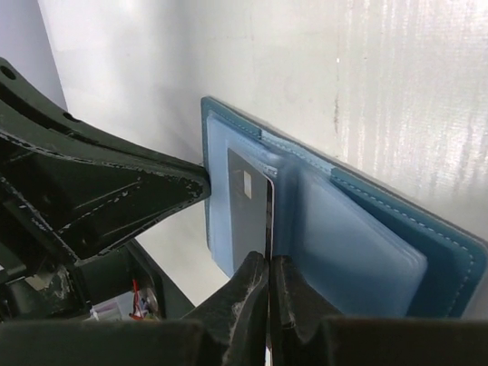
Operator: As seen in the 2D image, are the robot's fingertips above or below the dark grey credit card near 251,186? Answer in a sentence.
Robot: In the 2D image, the robot's fingertips are below the dark grey credit card near 251,186.
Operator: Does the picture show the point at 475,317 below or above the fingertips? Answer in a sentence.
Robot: The point at 475,317 appears below the fingertips in the picture.
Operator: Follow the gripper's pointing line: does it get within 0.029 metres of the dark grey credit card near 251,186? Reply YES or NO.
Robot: YES.
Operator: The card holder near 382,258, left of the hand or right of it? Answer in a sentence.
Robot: The side of the gripper that the card holder near 382,258 is on is the right.
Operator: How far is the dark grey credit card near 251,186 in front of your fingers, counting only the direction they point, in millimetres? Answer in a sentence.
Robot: The remaining forward travel before the fingers are even with the dark grey credit card near 251,186 is 28 millimetres.
